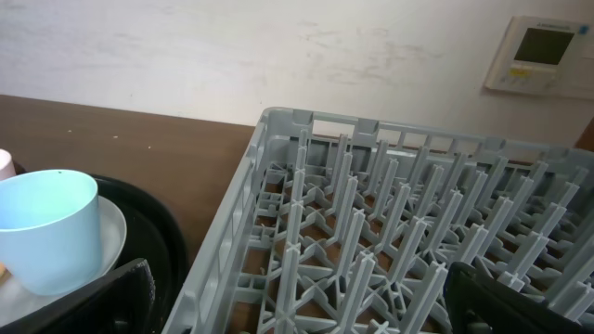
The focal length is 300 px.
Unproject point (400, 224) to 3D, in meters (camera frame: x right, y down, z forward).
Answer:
(0.128, 0.071, 0.362)

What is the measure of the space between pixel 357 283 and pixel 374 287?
0.078 meters

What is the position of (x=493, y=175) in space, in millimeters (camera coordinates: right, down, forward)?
(276, 13, 416)

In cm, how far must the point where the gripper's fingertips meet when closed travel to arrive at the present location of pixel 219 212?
13.7

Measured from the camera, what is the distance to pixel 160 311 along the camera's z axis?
253 mm

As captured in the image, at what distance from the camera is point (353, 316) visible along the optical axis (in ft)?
0.782

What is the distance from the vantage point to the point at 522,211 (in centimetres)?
42.5

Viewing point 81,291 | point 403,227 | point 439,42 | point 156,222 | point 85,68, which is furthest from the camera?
point 85,68

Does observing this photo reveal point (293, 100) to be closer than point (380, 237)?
No

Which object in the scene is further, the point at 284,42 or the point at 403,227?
the point at 284,42

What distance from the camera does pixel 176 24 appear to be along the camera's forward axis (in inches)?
21.08

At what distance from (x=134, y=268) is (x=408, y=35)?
569 mm

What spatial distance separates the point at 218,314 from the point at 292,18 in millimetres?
481

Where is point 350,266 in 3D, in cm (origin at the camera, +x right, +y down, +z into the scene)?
(5.3, 9.6, 28.8)

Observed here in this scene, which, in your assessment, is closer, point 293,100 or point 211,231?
point 211,231

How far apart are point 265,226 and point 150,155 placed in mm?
255

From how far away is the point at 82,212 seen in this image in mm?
219

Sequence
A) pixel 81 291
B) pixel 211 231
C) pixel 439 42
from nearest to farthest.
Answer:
pixel 81 291 → pixel 211 231 → pixel 439 42

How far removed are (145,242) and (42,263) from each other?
0.102 m

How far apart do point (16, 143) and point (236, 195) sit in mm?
448

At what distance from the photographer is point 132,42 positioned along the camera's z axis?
0.552 meters

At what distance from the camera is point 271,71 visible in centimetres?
56.9

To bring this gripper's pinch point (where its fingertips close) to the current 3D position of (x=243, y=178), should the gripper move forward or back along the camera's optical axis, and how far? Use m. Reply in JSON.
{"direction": "forward", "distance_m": 0.171}

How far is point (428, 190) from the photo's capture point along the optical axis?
1.212 feet

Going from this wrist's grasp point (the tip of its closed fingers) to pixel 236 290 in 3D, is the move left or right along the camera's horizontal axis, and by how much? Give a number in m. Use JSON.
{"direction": "left", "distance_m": 0.051}

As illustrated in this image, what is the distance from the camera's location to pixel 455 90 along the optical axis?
1.866 ft

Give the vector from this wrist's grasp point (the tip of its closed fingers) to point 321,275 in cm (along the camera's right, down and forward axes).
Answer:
(2.6, 7.0, 19.6)
